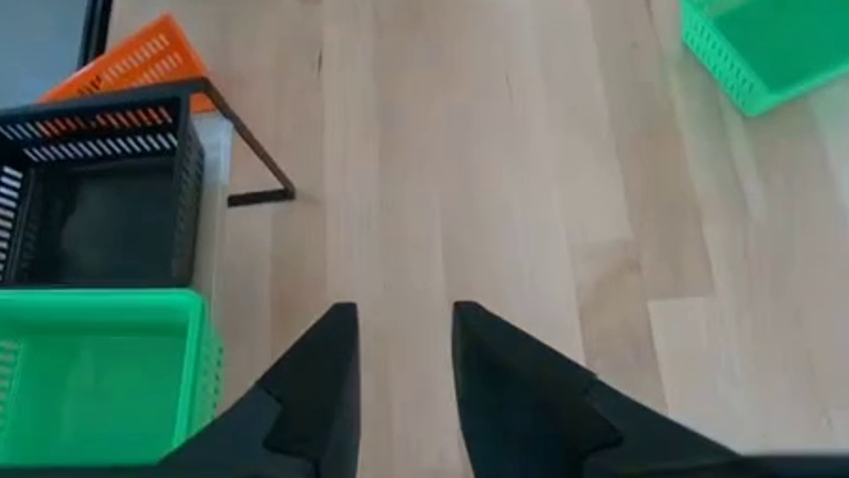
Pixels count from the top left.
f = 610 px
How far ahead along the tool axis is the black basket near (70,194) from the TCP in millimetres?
292 mm
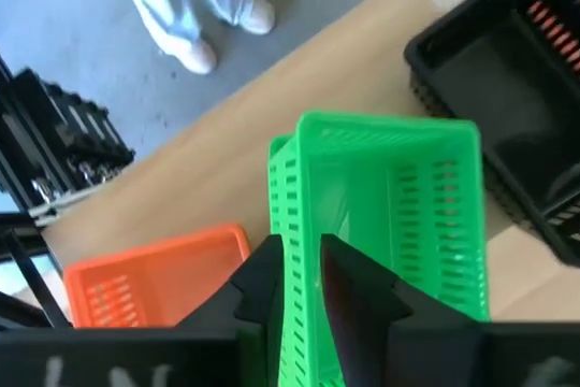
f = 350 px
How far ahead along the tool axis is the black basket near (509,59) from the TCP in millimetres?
168 mm
